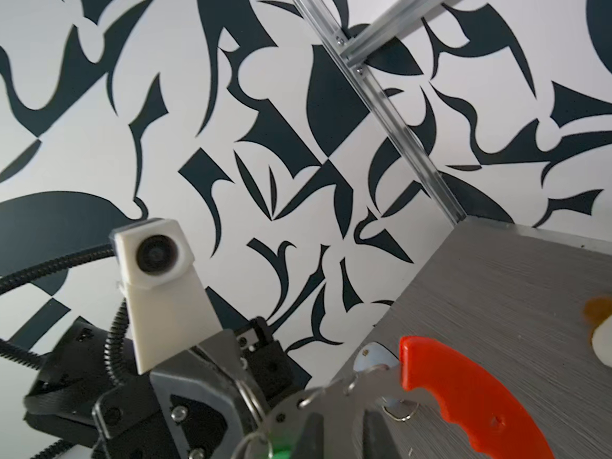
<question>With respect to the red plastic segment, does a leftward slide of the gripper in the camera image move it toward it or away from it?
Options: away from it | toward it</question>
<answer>away from it</answer>
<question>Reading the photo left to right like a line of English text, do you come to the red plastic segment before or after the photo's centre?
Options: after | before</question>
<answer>after</answer>
